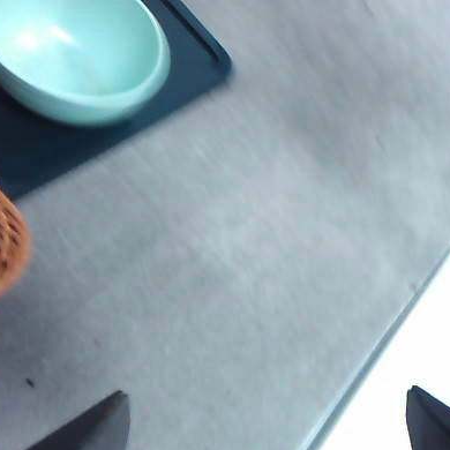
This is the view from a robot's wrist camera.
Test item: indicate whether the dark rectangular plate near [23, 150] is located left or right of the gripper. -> That's left.
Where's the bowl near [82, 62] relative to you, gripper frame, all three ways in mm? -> I'd say 142mm to the left, 84mm up and 325mm forward.
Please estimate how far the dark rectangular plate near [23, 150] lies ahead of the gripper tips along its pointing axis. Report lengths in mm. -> Estimated 254mm.
